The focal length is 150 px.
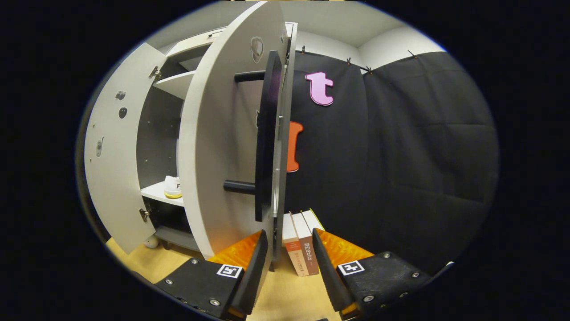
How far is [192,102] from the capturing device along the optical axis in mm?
77

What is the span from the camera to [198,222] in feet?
0.280

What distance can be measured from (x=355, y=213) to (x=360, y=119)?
2.226 feet

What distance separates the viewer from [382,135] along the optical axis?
2.267 feet

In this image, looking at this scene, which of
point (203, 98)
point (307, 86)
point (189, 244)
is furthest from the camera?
point (307, 86)

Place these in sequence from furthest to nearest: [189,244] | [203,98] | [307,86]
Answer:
[307,86]
[189,244]
[203,98]

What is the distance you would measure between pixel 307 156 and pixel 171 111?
2.514 feet

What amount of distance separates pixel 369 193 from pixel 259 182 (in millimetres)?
855

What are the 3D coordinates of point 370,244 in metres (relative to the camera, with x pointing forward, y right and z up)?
(0.649, 0.550, -0.593)

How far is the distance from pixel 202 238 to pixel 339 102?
912 millimetres

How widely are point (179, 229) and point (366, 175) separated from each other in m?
1.052

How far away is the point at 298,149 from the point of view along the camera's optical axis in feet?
2.468

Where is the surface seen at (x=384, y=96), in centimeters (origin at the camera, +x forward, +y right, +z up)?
(65.0, 63.7, 49.5)

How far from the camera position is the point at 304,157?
0.759 m

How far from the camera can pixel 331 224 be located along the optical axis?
31.31 inches

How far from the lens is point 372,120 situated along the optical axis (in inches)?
29.13

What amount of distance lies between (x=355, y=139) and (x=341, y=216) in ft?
1.798

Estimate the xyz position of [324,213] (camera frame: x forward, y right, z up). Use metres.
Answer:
(0.789, 0.236, -0.340)

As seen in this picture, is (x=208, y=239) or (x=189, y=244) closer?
(x=208, y=239)

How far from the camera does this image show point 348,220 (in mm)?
798

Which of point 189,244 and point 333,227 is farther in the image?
point 333,227

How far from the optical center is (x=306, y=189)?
30.56 inches

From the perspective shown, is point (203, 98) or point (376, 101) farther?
point (376, 101)
